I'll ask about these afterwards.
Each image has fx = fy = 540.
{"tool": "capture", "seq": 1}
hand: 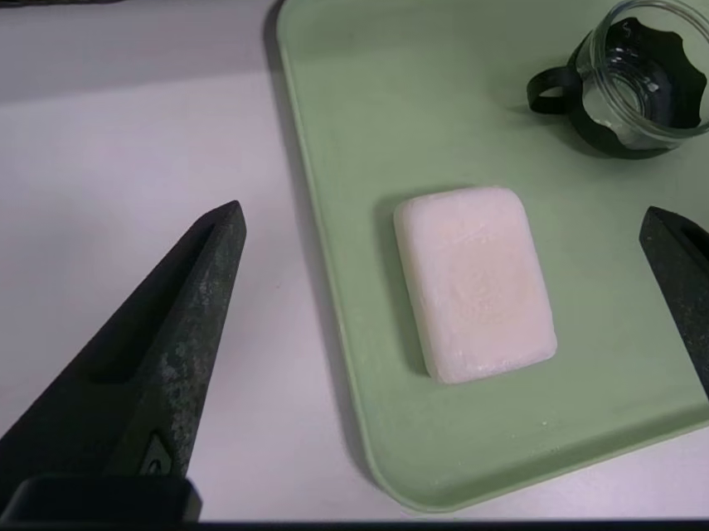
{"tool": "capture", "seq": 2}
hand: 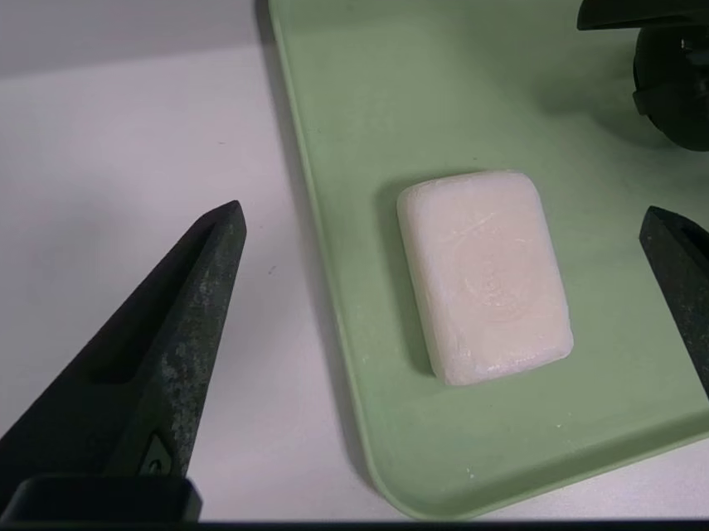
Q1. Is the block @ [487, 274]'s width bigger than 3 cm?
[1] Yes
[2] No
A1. 1

